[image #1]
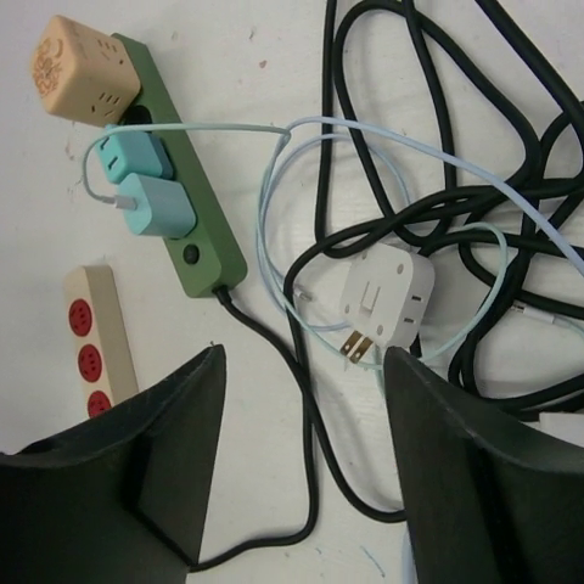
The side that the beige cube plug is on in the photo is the left.
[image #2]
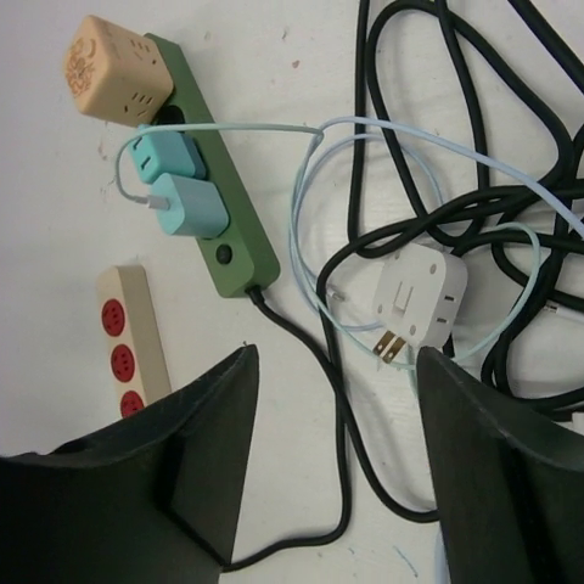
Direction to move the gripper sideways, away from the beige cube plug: right.
